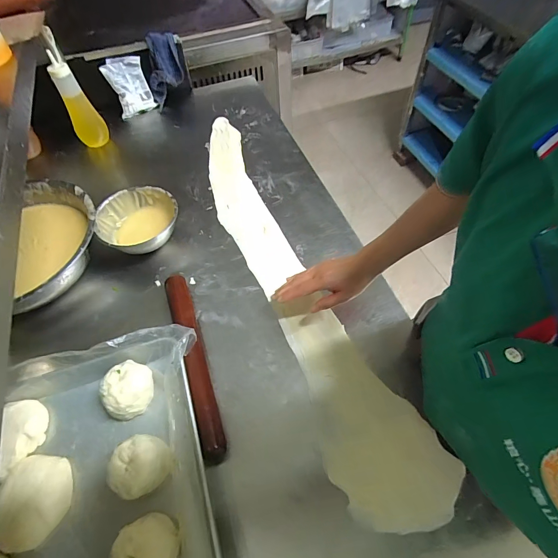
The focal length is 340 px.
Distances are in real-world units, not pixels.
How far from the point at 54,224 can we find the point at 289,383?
1.901ft

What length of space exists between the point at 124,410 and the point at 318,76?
269.5cm

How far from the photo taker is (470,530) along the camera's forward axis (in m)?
0.436

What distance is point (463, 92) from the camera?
162.3 cm

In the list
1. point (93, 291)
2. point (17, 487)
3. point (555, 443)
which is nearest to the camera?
point (555, 443)

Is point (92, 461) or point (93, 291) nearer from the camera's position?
point (92, 461)

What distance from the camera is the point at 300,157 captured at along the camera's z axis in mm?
866

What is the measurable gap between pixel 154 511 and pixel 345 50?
285.7cm

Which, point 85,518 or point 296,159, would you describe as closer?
point 85,518

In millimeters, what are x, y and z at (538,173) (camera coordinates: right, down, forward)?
(170, -69, 224)

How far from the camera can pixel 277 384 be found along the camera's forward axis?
0.551 metres

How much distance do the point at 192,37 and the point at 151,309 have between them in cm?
93.1

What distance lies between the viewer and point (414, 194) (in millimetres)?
1900

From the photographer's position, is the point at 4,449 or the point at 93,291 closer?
the point at 4,449

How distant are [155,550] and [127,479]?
0.088 m

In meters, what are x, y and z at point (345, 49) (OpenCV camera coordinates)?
(0.477, -1.640, 2.441)

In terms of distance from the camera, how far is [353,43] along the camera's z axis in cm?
239.5

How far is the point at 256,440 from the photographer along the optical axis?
510mm

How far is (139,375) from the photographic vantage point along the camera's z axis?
526 millimetres

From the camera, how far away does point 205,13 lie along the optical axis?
1166 mm

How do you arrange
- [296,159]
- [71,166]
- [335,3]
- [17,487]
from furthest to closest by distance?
[335,3] → [71,166] → [296,159] → [17,487]

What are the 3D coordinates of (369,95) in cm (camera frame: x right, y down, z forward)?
(65.8, -132.7, 247.5)

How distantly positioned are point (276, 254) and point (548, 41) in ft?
1.690
